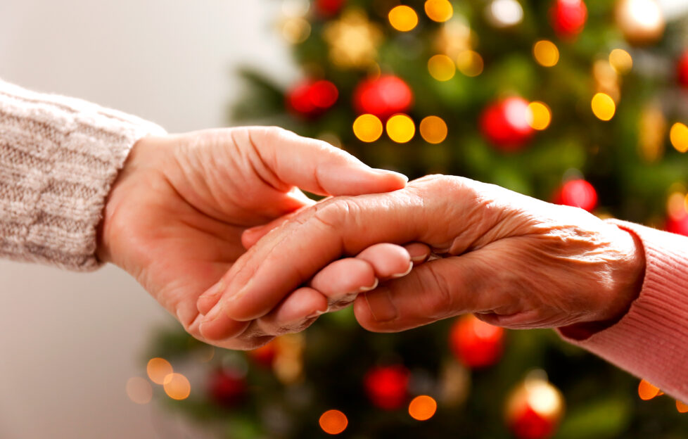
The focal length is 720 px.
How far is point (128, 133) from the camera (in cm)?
54.1
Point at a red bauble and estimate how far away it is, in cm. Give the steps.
Pixel: (383, 96)
Edges: (353, 98), (412, 94)
Size in pixels = √((412 − 353)² + (98 − 94)²) = 59 px
Physical size ≈ 6.0 cm
Distance from the camera = focal length × physical size / size in pixels = 720 × 6.0 / 59 = 73.2 cm
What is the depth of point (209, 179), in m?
0.544
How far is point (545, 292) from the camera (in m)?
0.444
